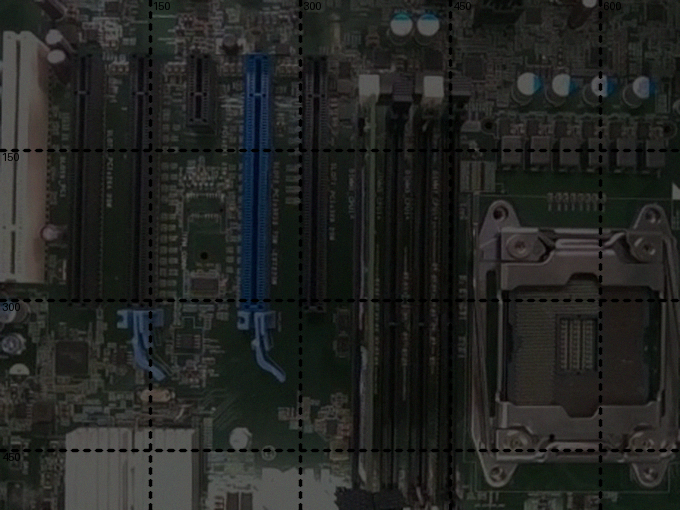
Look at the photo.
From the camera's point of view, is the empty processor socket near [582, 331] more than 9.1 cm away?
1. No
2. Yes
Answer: 2
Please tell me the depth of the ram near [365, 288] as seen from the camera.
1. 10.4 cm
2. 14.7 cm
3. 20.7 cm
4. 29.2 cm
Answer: 3
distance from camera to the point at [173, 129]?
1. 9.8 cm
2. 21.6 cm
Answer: 2
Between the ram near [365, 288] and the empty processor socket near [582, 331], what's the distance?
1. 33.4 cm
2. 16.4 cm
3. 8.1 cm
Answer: 3
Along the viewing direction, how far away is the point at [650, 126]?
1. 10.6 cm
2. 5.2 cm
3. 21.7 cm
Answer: 3
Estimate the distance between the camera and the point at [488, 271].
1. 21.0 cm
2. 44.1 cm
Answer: 1
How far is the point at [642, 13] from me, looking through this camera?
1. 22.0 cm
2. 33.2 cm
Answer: 1
